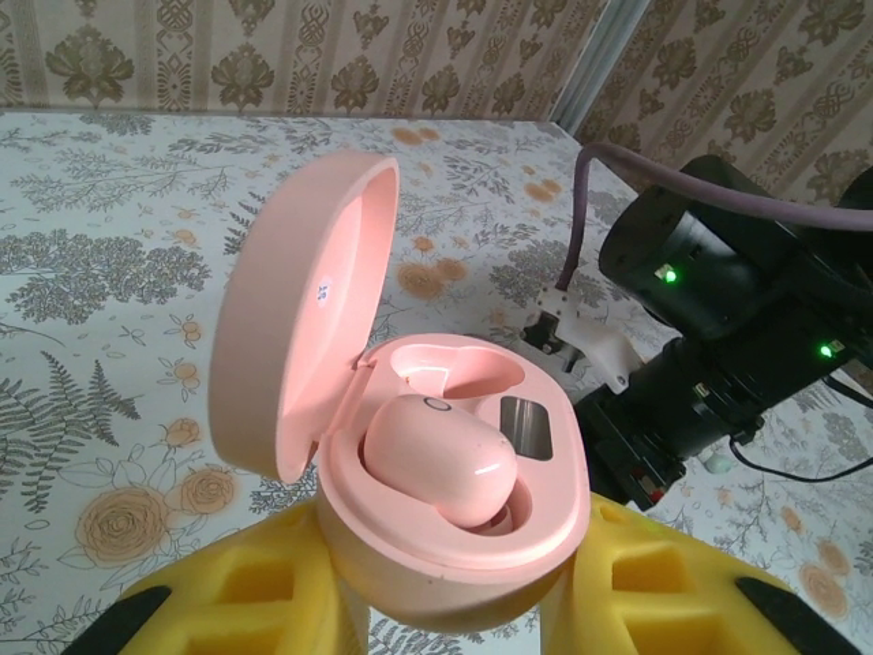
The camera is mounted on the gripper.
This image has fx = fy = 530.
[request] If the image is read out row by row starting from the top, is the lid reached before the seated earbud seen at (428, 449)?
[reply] yes
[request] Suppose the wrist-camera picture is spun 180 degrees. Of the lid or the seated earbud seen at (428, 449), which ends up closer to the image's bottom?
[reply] the lid
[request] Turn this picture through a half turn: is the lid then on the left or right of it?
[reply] right
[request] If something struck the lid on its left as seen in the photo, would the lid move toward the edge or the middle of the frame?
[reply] the middle
